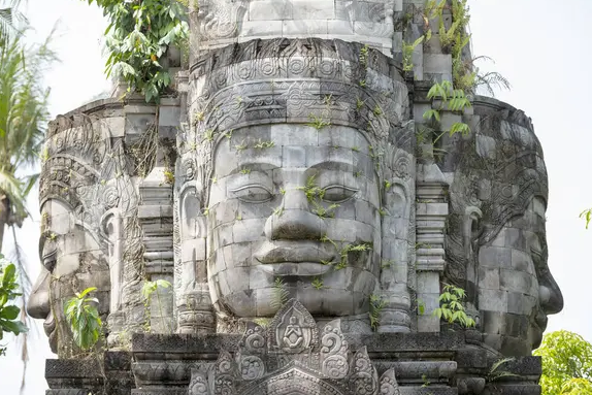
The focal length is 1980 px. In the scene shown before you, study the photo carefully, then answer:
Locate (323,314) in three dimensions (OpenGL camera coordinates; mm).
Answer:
(382, -1630, -27659)

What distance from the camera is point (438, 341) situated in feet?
87.6

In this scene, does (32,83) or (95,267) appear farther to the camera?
(32,83)

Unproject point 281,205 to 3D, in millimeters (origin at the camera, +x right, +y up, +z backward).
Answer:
(-209, -116, -27688)

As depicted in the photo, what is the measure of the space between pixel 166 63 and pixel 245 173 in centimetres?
317

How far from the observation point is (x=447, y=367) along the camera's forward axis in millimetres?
26582

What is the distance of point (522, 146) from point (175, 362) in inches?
287

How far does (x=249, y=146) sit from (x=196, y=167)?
1.14m

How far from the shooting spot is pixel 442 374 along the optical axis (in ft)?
87.3

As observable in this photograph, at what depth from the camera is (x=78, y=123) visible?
3100 cm

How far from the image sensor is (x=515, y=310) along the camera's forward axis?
30.0 meters

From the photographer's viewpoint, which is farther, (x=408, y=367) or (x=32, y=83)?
(x=32, y=83)

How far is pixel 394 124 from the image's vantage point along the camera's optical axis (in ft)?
95.0

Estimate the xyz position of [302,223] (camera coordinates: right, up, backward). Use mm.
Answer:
(93, -358, -27438)

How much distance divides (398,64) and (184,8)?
3.52 meters

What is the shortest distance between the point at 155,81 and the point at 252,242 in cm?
359

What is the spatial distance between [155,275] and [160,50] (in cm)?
348

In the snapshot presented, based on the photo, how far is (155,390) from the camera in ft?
86.6

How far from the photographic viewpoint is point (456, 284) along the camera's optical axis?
1161 inches

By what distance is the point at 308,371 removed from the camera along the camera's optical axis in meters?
25.5

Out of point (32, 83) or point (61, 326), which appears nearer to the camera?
point (61, 326)
